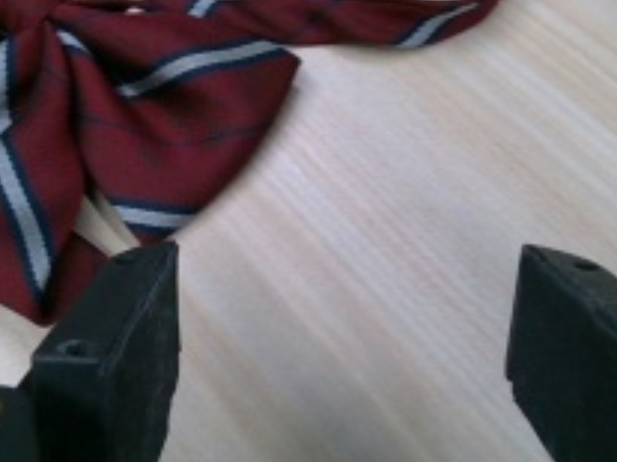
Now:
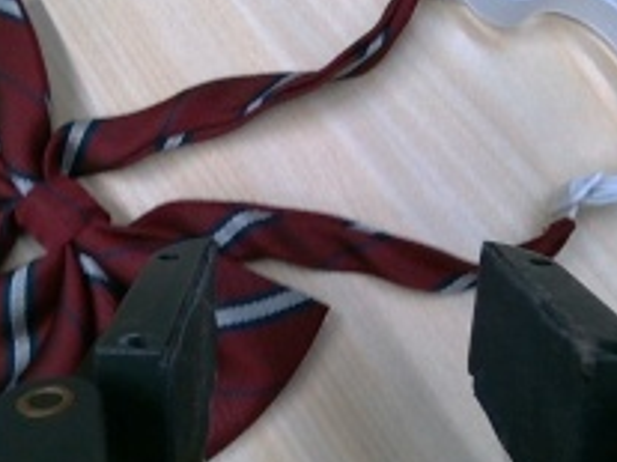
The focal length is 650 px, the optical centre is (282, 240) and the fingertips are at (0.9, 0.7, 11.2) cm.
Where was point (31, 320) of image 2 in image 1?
[11, 98]
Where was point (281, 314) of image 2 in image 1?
[255, 58]
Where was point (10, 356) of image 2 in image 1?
out of view
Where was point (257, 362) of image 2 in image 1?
[237, 102]
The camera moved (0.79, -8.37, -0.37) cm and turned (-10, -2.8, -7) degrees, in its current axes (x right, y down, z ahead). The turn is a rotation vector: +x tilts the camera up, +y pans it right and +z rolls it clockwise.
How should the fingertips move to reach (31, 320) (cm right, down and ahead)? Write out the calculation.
Same point in image 1: (11, 98)
Lens distortion: small
With the camera's turn undone = (11, 98) rotated by (10, 2.8, 7) degrees = (60, -55)
Shift in y = -55 − 320 = -375 px
Pixels from centre = -55 − 240 = -295 px
Depth = (focal length × move down − pixels from centre × move ahead) ÷ shift = (650 × (-8.37) − (-295) × (-0.37)) ÷ (-375) = (-5440.5 − 109.15) ÷ (-375) = -5549.65 ÷ (-375) = 14.8 cm
Right of the camera = (x − centre x) × depth ÷ focal length = (31 − 282) × 14.8 ÷ 650 = -5.7 cm
Down from the camera = (y − centre y) × depth ÷ focal length = (320 − 240) × 14.8 ÷ 650 = 1.8 cm
From the fingertips = (right, down, depth) − fingertips = (-5.7, 1.8, 14.8) − (0.9, 0.7, 11.2) = (-6.6, 1.1, 3.6) cm
Between the fingers? no
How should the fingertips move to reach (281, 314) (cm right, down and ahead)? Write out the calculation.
Same point in image 1: (255, 58)
Lens distortion: small
With the camera's turn undone = (255, 58) rotated by (10, 2.8, 7) degrees = (317, -72)
Shift in y = -72 − 314 = -386 px
Pixels from centre = -72 − 240 = -312 px
Depth = (focal length × move down − pixels from centre × move ahead) ÷ shift = (650 × (-8.37) − (-312) × (-0.37)) ÷ (-386) = (-5440.5 − 115.44) ÷ (-386) = -5555.94 ÷ (-386) = 14.4 cm
Right of the camera = (x − centre x) × depth ÷ focal length = (281 − 282) × 14.4 ÷ 650 = 0.0 cm
Down from the camera = (y − centre y) × depth ÷ focal length = (314 − 240) × 14.4 ÷ 650 = 1.6 cm
From the fingertips = (right, down, depth) − fingertips = (0.0, 1.6, 14.4) − (0.9, 0.7, 11.2) = (-0.9, 0.9, 3.2) cm
Between the fingers? no
